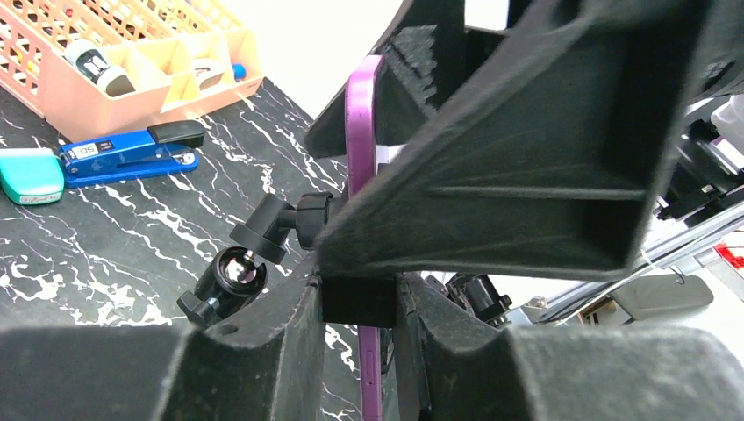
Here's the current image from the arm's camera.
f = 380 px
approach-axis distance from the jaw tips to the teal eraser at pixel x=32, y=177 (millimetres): 161
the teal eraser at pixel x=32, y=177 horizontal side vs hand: left
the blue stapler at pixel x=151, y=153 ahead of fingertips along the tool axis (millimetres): 238
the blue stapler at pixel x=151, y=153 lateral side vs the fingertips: left
